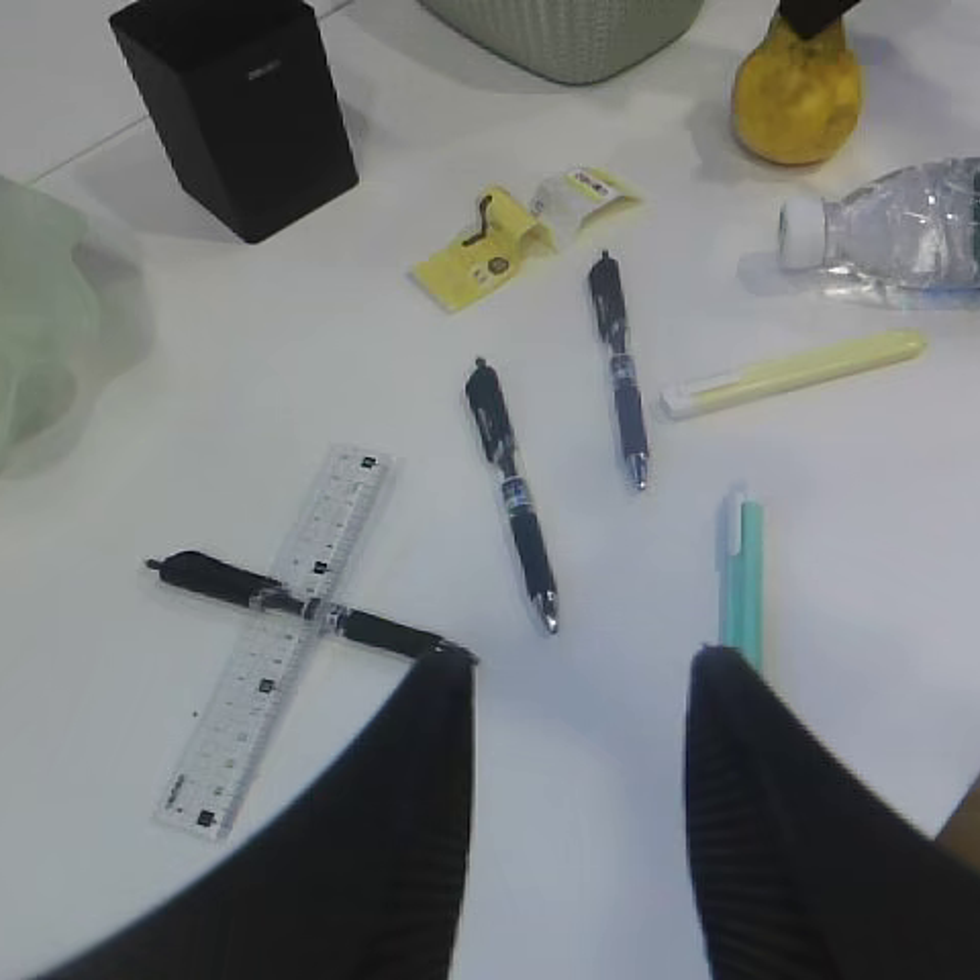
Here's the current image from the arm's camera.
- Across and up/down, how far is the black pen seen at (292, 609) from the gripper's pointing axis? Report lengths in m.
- Move the gripper 0.111 metres left and 0.128 metres down.
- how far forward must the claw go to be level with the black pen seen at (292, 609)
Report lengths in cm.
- Approx. 25.1 centimetres.
